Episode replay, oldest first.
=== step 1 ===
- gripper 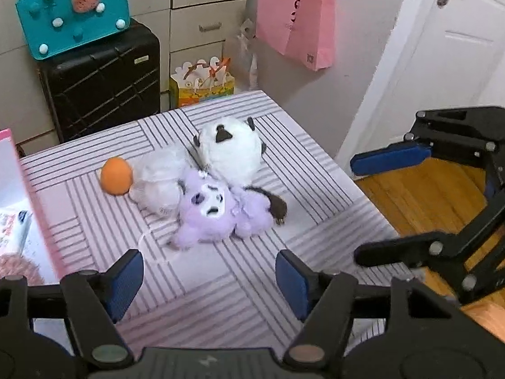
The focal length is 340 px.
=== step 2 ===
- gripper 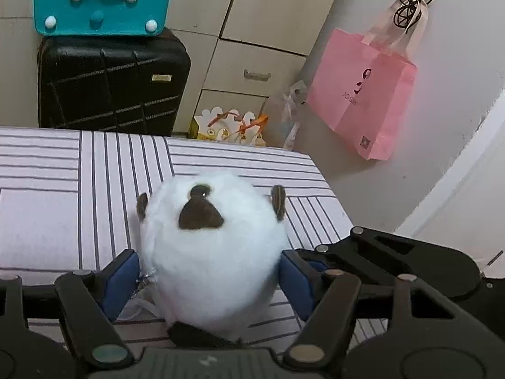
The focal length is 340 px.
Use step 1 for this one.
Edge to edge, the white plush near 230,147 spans 84 mm.
